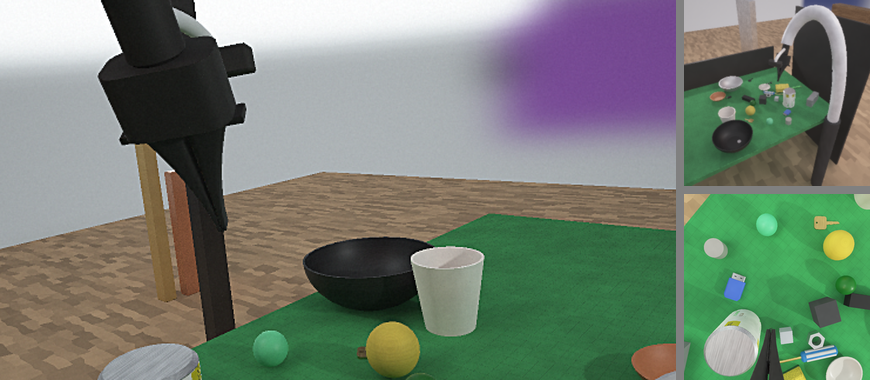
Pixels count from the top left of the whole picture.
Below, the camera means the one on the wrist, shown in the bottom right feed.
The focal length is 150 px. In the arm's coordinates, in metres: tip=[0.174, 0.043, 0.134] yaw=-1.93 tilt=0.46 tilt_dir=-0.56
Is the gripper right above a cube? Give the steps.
Cube: pixel (786, 335)
Where the gripper would land: (769, 297)
Gap right in the image ≈ 0.031 m
Gap up in the image ≈ -0.074 m
Image right, in the arm's axes = (cos(yaw), sin(yaw)) = (cos(-1.93), sin(-1.93)) = (-0.352, -0.936)
Image up, in the arm's axes = (-sin(yaw), cos(yaw)) = (0.936, -0.352)
Move = gap right × image right + gap up × image up = 0.031 × (-0.352, -0.936) + (-0.074) × (0.936, -0.352) = (-0.080, -0.003) m
New position = tip + move = (0.174, 0.043) + (-0.080, -0.003) = (0.094, 0.040) m
Distance to move = √((-0.080)² + (-0.003)²) = 0.080 m
Lined up (within 0.02 m)? 0.080 ≥ 0.02, so no
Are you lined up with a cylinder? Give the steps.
Cylinder: pixel (715, 248)
Where the gripper would land: (769, 297)
Gap right in the image ≈ -0.093 m
Gap up in the image ≈ 0.097 m
Image right, in the arm's axes = (cos(yaw), sin(yaw)) = (cos(-1.93), sin(-1.93)) = (-0.352, -0.936)
Image up, in the arm's axes = (-sin(yaw), cos(yaw)) = (0.936, -0.352)
Move = gap right × image right + gap up × image up = -0.093 × (-0.352, -0.936) + 0.097 × (0.936, -0.352) = (0.124, 0.053) m
New position = tip + move = (0.174, 0.043) + (0.124, 0.053) = (0.298, 0.096) m
Distance to move = √(0.124² + 0.053²) = 0.135 m
Lined up (within 0.02 m)? 0.135 ≥ 0.02, so no
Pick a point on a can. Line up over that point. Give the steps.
Can: pixel (734, 344)
Where the gripper would land: (769, 297)
Gap right in the image ≈ -0.050 m
Gap up in the image ≈ -0.046 m
Image right, in the arm's axes = (cos(yaw), sin(yaw)) = (cos(-1.93), sin(-1.93)) = (-0.352, -0.936)
Image up, in the arm's axes = (-sin(yaw), cos(yaw)) = (0.936, -0.352)
Move = gap right × image right + gap up × image up = -0.050 × (-0.352, -0.936) + (-0.046) × (0.936, -0.352) = (-0.025, 0.063) m
New position = tip + move = (0.174, 0.043) + (-0.025, 0.063) = (0.149, 0.106) m
Distance to move = √((-0.025)² + 0.063²) = 0.068 m
Lined up to begin with (within 0.02 m)? 0.068 ≥ 0.02, so no
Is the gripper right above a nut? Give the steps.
Nut: pixel (817, 343)
Where the gripper would land: (769, 297)
Gap right in the image ≈ 0.101 m
Gap up in the image ≈ -0.102 m
Image right, in the arm's axes = (cos(yaw), sin(yaw)) = (cos(-1.93), sin(-1.93)) = (-0.352, -0.936)
Image up, in the arm's axes = (-sin(yaw), cos(yaw)) = (0.936, -0.352)
Move = gap right × image right + gap up × image up = 0.101 × (-0.352, -0.936) + (-0.102) × (0.936, -0.352) = (-0.131, -0.059) m
New position = tip + move = (0.174, 0.043) + (-0.131, -0.059) = (0.043, -0.016) m
Distance to move = √((-0.131)² + (-0.059)²) = 0.144 m
Lined up (within 0.02 m)? 0.144 ≥ 0.02, so no
